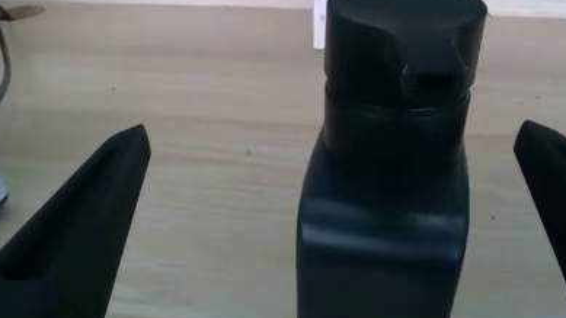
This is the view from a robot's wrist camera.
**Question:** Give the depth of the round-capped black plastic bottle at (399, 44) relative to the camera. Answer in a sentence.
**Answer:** The round-capped black plastic bottle at (399, 44) is at a depth of 8.0 cm.

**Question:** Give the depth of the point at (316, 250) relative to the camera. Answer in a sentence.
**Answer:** The point at (316, 250) is at a depth of 9.8 cm.

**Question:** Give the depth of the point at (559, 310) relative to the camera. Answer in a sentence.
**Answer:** The point at (559, 310) is at a depth of 19.2 cm.

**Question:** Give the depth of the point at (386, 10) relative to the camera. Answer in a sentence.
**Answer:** The point at (386, 10) is at a depth of 8.8 cm.

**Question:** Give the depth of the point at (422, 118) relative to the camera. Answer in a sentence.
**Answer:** The point at (422, 118) is at a depth of 8.8 cm.

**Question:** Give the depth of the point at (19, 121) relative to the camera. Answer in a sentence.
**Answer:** The point at (19, 121) is at a depth of 34.0 cm.

